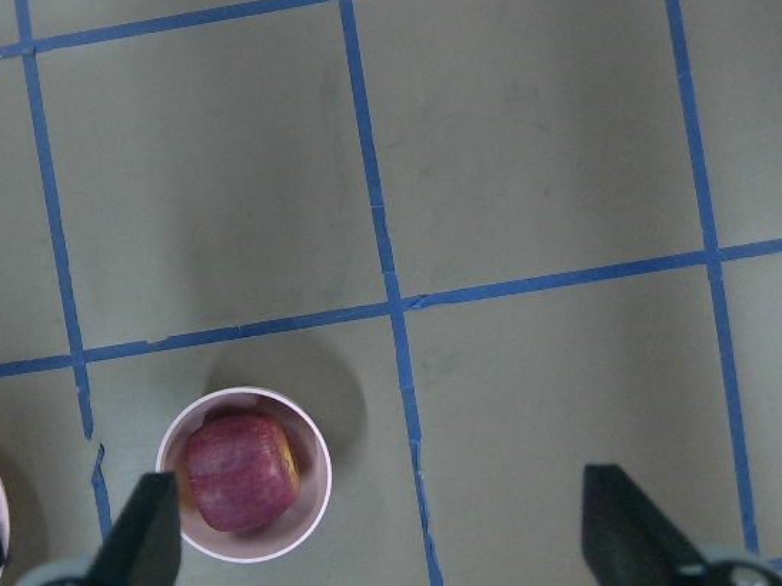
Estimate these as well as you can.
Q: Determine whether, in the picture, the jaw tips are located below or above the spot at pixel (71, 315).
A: Below.
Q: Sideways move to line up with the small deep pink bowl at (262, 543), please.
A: 59 mm left.
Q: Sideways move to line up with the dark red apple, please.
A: 69 mm left.
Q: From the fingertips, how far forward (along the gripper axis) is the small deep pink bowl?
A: 279 mm.
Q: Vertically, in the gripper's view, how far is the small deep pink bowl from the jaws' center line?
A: 178 mm down.
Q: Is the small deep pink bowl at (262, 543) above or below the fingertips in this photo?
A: Below.
